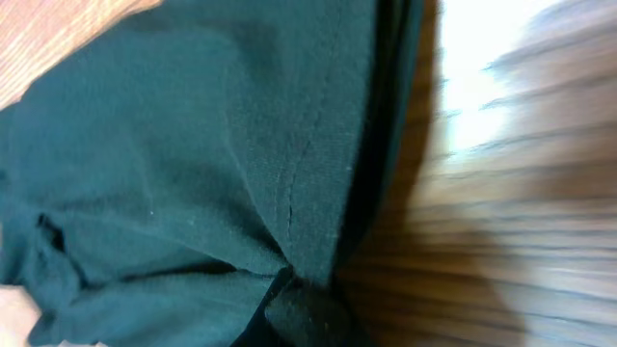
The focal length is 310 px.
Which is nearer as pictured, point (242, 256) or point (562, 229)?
point (562, 229)

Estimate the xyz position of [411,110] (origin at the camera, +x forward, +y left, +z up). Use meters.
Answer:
(0.104, -0.035, 0.021)

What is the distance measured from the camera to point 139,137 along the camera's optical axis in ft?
0.595

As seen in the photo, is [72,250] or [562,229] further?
[72,250]

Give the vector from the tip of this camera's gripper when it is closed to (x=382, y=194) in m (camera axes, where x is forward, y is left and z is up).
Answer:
(0.023, -0.029, 0.027)

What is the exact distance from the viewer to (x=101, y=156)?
21.2 cm

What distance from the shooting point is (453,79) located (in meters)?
0.095

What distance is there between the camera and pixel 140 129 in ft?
0.590

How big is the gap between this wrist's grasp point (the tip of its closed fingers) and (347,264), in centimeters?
4.6

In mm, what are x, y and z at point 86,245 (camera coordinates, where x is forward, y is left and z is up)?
(265, 188, -63)

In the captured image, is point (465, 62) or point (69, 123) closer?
point (465, 62)

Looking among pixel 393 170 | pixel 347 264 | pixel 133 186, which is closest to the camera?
pixel 393 170

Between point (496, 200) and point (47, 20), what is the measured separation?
290mm

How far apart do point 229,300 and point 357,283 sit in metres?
0.075

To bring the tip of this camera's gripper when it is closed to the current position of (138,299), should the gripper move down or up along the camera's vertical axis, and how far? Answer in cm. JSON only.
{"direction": "down", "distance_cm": 5.6}

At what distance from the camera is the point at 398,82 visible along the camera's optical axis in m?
0.102

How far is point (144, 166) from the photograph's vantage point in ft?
0.597

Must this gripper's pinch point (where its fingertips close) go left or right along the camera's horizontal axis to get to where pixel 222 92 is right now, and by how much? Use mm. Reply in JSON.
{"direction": "left", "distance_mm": 37}

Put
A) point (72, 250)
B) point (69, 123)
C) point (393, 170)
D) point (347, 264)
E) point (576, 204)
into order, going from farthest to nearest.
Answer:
point (72, 250)
point (69, 123)
point (347, 264)
point (393, 170)
point (576, 204)

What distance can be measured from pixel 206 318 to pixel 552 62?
201 mm

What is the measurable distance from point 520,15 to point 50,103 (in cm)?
29.2

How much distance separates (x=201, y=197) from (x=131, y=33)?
0.308 feet

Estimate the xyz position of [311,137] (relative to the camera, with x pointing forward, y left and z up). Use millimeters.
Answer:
(119, -2, 13)

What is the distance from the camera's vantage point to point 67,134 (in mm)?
230

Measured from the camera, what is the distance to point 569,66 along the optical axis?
8.0 centimetres

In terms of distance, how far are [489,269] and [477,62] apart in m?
0.068

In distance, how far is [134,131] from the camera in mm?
183
